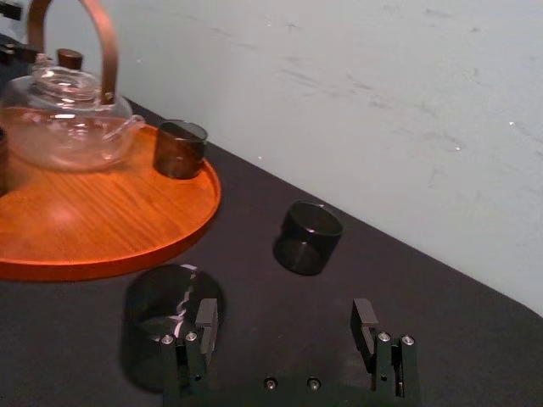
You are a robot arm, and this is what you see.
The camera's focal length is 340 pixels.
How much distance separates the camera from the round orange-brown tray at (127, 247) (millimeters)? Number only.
319
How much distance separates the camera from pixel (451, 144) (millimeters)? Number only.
456
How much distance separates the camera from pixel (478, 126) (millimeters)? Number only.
436
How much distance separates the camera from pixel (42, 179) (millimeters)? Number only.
364
